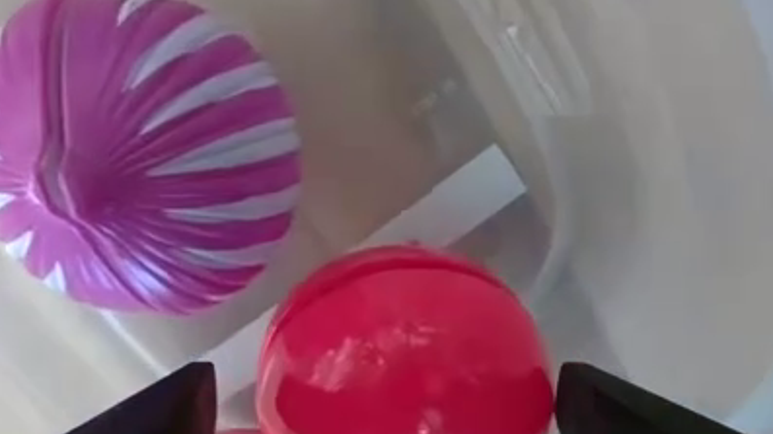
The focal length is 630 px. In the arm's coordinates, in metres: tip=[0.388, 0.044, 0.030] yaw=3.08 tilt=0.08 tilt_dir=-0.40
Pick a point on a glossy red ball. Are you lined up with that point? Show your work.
Glossy red ball: at (407, 394)
Going straight down, the gripper lands at: (402, 396)
Offset right in the picture ~ 0.001 m
Offset up in the picture ~ 0.005 m
Picture right, in the arm's axes = (cos(yaw), sin(yaw)) = (cos(3.08), sin(3.08)) = (-0.998, 0.062)
Picture up, in the arm's axes = (-sin(yaw), cos(yaw)) = (-0.062, -0.998)
Move = offset right * picture right + offset up * picture up = 0.001 * (-0.998, 0.062) + 0.005 * (-0.062, -0.998) = (-0.001, -0.005) m
New position = tip + move = (0.388, 0.044) + (-0.001, -0.005) = (0.387, 0.039) m
Length of the move = sqrt((-0.001)**2 + (-0.005)**2) = 0.005 m
Lined up (within 0.02 m)? 0.005 < 0.02, so yes
